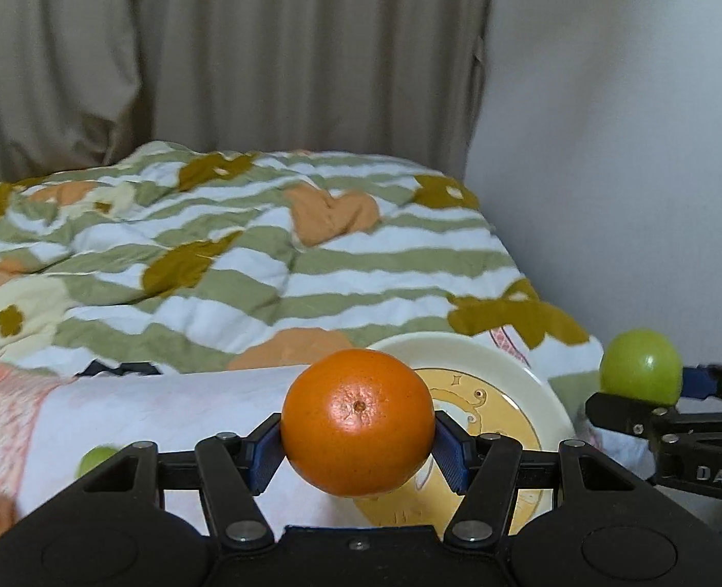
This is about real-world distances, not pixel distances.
Prompt: dist the point at column 461, row 530 to the point at column 535, row 26?
Response: 1153 millimetres

Prompt: dist the point at column 619, row 248 to the point at column 656, row 373?
Response: 671 millimetres

Prompt: dist the point at column 161, row 243 to the point at column 251, row 41?
Response: 747 millimetres

Prompt: Hey, which is nearer the camera, the point at column 300, row 45 or the point at column 535, row 26?
Response: The point at column 535, row 26

Prompt: What's the range from the camera to the point at column 656, row 373?
Response: 146 millimetres

Prompt: What's the camera depth reading for the point at column 161, row 243?
Response: 748 millimetres

Prompt: Which one is closer to the lens, the point at column 251, row 41 or the point at column 461, row 530, in this image?
Response: The point at column 461, row 530

